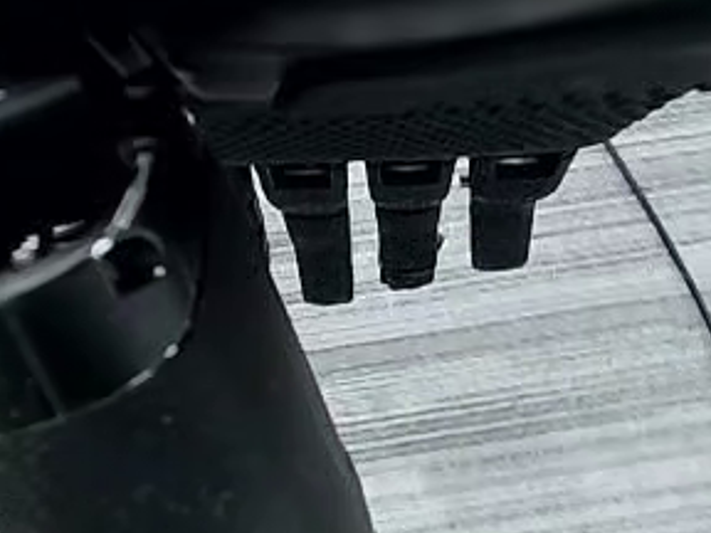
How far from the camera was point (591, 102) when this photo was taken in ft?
0.239

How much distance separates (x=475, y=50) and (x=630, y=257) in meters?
0.628

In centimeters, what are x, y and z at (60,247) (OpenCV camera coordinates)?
(-2.7, -0.2, 6.8)

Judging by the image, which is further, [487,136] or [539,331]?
[539,331]

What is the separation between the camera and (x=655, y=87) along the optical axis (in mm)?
70

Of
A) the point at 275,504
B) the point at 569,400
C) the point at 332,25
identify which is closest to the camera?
the point at 332,25

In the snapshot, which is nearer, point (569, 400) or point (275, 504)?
point (275, 504)

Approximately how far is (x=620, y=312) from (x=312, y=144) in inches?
23.73

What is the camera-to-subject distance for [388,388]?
1.996 feet

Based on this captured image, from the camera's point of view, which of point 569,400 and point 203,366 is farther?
point 569,400

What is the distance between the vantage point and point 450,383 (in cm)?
61.1

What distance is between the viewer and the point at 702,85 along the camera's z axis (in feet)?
0.235

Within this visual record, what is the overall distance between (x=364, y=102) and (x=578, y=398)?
22.81 inches

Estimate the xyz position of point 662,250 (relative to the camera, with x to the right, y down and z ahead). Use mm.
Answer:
(260, -12, 654)

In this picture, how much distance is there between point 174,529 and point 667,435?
0.590 metres

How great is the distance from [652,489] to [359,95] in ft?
1.955

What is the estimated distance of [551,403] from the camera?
605 millimetres

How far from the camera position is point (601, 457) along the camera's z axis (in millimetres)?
591

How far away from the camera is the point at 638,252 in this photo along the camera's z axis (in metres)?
0.652

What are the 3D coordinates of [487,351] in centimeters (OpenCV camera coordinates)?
(10.9, 7.1, 62.0)

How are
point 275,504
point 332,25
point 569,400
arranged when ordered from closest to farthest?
point 332,25 → point 275,504 → point 569,400

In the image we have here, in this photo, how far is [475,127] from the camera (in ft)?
0.249

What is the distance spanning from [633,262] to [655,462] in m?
0.168
